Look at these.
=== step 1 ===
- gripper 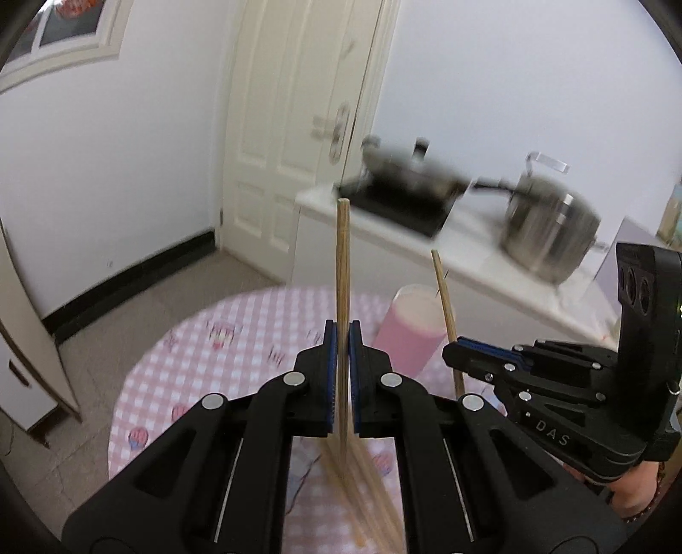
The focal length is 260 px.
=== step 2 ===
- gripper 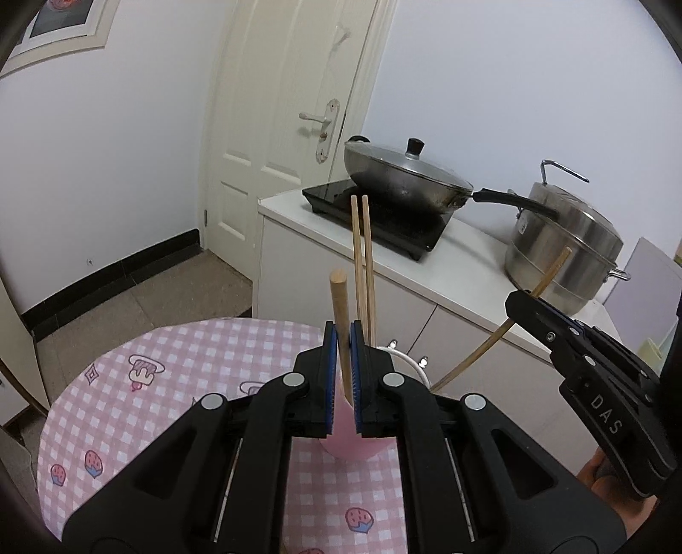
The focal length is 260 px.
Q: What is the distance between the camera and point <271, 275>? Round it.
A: 58 cm.
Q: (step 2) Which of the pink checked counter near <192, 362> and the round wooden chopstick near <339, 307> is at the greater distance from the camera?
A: The pink checked counter.
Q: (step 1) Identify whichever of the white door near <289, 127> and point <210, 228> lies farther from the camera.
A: Point <210, 228>.
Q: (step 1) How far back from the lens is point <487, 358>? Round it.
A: 14 cm.
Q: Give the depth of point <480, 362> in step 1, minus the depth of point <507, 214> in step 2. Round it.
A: -58 cm.
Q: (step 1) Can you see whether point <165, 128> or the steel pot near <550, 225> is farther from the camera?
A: Point <165, 128>.
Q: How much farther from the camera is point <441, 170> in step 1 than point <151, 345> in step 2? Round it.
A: 46 cm.
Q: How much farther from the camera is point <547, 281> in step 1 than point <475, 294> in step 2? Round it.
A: 11 cm.
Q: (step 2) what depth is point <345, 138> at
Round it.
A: 87 cm.
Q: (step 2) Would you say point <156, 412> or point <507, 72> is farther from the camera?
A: Point <507, 72>.
